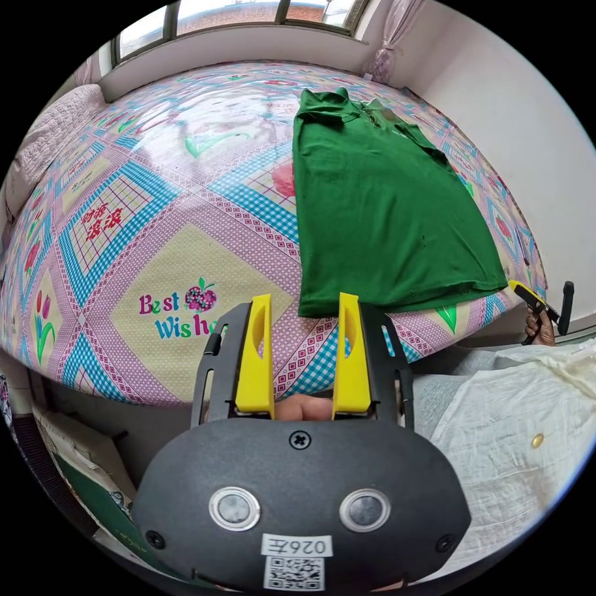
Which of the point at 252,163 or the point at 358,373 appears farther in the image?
the point at 252,163

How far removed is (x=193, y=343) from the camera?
174mm

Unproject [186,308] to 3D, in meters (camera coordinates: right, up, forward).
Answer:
(-0.124, -0.011, 0.183)

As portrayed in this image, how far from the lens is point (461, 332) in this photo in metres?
0.237

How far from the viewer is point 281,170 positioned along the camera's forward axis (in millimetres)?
249

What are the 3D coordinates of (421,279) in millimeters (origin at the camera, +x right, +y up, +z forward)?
(188, 29, 240)

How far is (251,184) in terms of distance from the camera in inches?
9.19

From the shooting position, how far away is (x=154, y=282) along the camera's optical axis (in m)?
0.184

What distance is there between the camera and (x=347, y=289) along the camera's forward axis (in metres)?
0.213

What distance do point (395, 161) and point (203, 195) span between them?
0.405 metres

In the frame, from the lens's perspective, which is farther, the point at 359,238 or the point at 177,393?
the point at 359,238

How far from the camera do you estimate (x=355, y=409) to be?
2.39 inches

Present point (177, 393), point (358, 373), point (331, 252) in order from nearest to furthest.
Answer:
point (358, 373) → point (177, 393) → point (331, 252)

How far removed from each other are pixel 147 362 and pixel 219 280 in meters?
0.130

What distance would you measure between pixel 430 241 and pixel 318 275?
229mm

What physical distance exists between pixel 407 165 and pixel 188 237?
478 millimetres

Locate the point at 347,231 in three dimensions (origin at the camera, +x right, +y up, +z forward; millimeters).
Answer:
(67, 91, 234)

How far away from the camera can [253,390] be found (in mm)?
67

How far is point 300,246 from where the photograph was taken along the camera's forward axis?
0.713 feet

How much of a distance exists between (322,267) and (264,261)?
0.223 ft

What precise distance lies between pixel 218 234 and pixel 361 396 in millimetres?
223

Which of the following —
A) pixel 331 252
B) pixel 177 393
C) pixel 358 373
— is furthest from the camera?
pixel 331 252

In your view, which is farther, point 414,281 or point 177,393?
point 414,281
